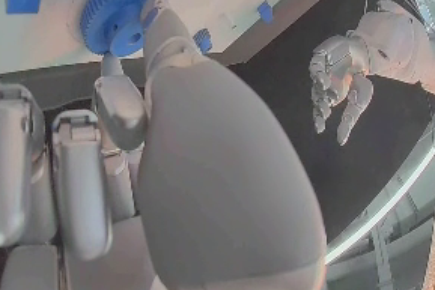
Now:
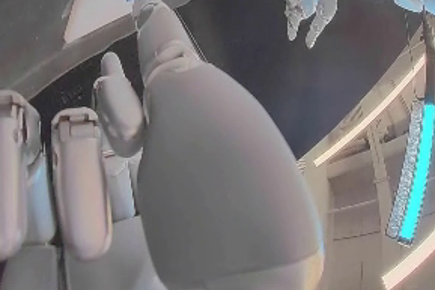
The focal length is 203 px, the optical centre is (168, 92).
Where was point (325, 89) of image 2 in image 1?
[333, 190]
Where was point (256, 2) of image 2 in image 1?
[266, 91]
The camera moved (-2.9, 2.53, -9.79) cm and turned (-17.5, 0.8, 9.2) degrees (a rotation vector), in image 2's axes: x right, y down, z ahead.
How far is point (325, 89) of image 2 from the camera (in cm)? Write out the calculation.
Same point in image 1: (333, 190)
Lens distortion: too large to triangulate
Estimated depth ≈ 111.1 cm
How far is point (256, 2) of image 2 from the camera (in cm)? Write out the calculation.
Same point in image 1: (266, 91)
Lens distortion: too large to triangulate
Estimated depth ≈ 104.2 cm
